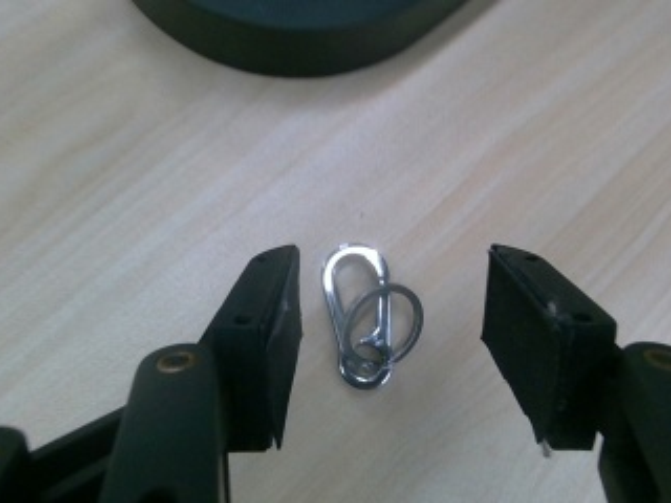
In this photo, does the spot at pixel (292,38) lie less than 6cm from the point the shot was taken from? no
What is the direct line distance between the spot at pixel (384,409) and the silver carabiner clip near (368,315) (cm)? If something is missing from the image, reply "null". 3.2cm
